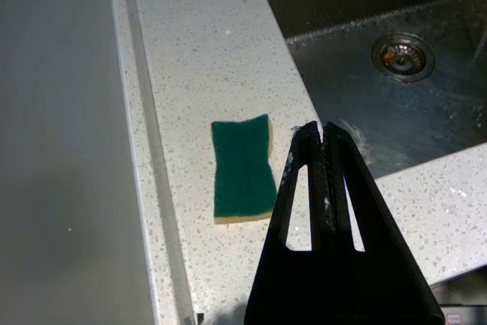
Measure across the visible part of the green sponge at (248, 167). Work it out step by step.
Actual span ≈ 5.0 cm
Edges: (216, 171), (269, 166)
Apparent span = √((269 - 216)² + (171 - 166)²) = 53 px
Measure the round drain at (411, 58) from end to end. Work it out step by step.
Actual span ≈ 11.9 cm
Edges: (372, 49), (433, 64)
Apparent span = √((433 - 372)² + (64 - 49)²) = 63 px
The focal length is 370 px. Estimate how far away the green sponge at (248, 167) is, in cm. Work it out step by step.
Distance from the camera = focal length · actual span / apparent span = 370 · 5.0 / 53 = 34.9 cm
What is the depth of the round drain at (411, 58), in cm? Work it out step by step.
Distance from the camera = focal length · actual span / apparent span = 370 · 11.9 / 63 = 69.9 cm
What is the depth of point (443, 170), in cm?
34.6
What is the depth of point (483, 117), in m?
0.64
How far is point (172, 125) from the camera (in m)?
0.37
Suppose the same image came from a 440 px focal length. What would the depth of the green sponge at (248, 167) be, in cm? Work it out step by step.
Distance from the camera = focal length · actual span / apparent span = 440 · 5.0 / 53 = 41.5 cm
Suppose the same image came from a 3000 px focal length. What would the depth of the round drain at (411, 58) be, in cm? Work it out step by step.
Distance from the camera = focal length · actual span / apparent span = 3000 · 11.9 / 63 = 566.7 cm
